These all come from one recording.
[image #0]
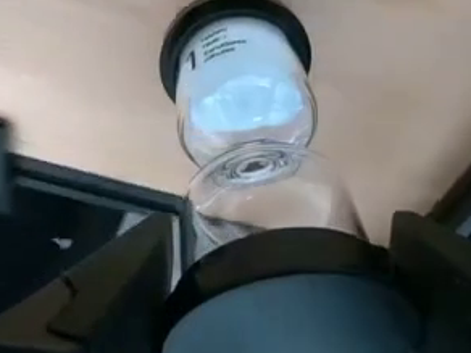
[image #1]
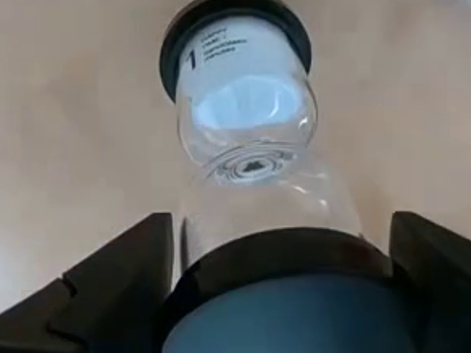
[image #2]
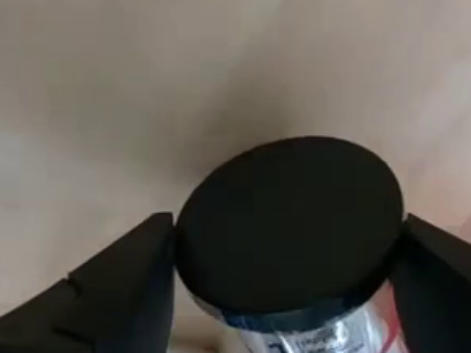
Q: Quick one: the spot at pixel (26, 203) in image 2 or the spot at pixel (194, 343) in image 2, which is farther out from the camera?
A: The spot at pixel (194, 343) in image 2
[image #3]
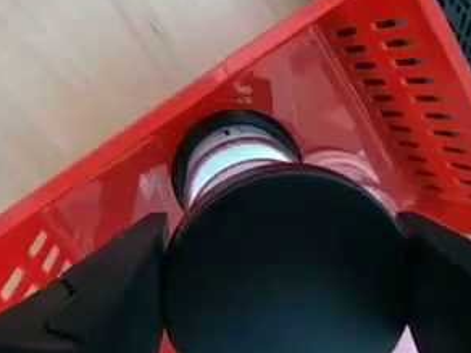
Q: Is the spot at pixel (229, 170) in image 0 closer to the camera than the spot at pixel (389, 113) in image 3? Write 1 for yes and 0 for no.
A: 1
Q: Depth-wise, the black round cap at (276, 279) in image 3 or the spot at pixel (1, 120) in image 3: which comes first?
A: The black round cap at (276, 279) in image 3
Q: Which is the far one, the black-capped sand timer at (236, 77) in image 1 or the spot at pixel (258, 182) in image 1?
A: The black-capped sand timer at (236, 77) in image 1
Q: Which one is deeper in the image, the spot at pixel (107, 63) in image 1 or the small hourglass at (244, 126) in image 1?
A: The spot at pixel (107, 63) in image 1
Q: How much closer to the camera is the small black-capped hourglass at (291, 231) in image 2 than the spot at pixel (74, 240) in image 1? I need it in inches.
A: 5.8 inches
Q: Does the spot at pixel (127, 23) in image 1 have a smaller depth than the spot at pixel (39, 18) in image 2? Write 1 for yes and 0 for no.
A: 0
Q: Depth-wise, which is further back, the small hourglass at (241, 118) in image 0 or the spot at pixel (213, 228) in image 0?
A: The small hourglass at (241, 118) in image 0
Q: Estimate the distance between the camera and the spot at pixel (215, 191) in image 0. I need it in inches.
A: 4.1 inches
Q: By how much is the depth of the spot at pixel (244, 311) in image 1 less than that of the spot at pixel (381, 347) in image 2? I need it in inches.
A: 0.8 inches
